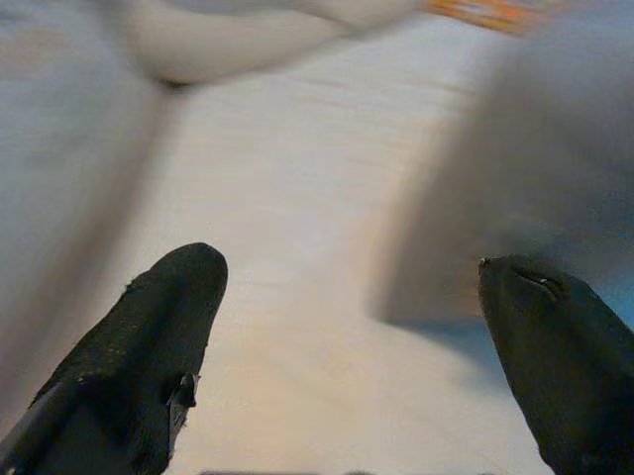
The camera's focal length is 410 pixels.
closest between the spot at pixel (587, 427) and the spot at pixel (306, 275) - the spot at pixel (587, 427)
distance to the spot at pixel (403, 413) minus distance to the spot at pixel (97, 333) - 20.7 centimeters
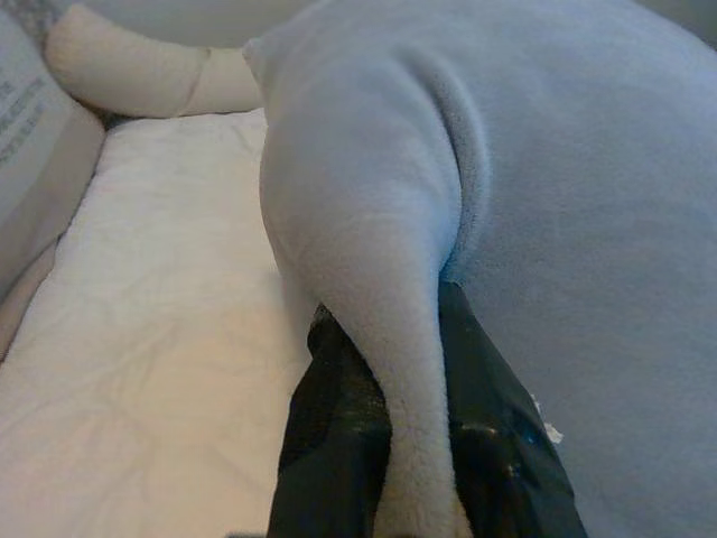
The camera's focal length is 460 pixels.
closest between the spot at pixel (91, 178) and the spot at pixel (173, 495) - the spot at pixel (173, 495)
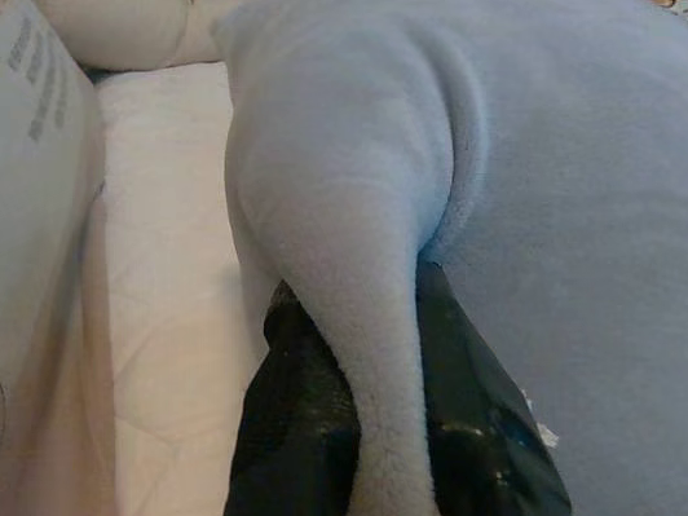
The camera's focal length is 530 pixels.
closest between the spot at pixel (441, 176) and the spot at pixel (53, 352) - the spot at pixel (441, 176)
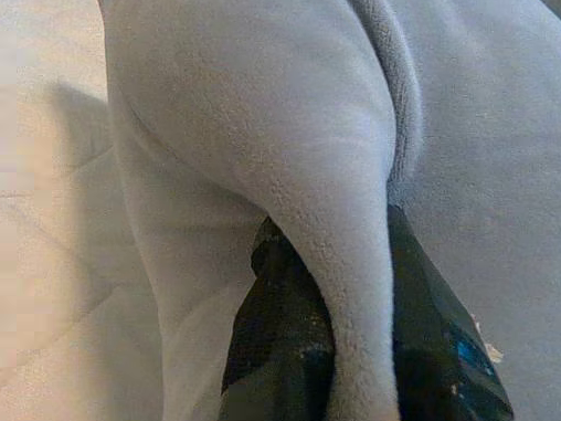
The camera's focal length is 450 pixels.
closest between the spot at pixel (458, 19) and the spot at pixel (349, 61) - the spot at pixel (349, 61)
